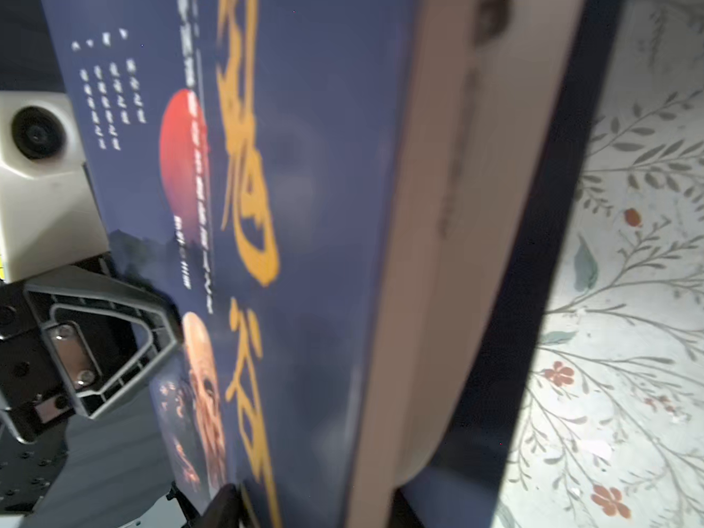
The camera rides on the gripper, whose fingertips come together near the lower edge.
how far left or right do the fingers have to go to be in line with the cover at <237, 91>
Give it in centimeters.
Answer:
Left by 1.3 cm
